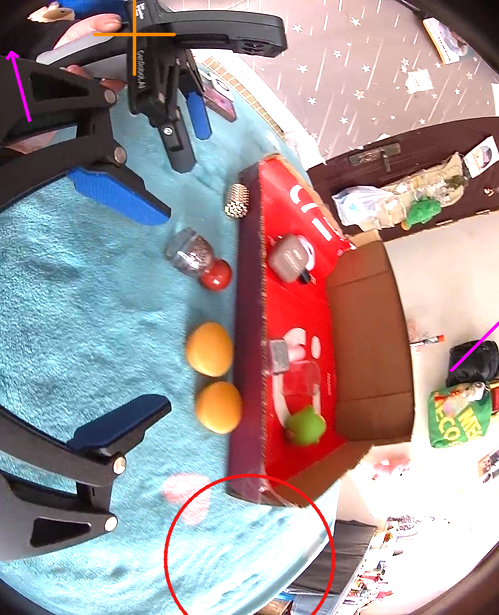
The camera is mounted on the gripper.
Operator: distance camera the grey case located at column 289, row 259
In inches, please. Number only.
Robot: 10
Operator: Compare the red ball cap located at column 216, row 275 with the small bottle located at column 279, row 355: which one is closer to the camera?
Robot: red ball cap
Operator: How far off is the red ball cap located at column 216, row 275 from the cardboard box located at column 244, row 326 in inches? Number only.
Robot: 2
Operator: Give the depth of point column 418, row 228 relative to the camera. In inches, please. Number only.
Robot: 44
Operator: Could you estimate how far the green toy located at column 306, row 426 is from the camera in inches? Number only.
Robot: 9
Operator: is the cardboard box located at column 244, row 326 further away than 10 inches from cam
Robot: No
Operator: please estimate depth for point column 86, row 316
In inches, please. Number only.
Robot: 5
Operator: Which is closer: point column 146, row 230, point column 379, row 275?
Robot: point column 146, row 230
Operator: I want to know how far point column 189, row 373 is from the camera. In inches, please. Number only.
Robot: 6
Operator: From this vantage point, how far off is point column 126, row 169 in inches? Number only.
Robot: 3
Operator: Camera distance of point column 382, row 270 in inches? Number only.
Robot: 14
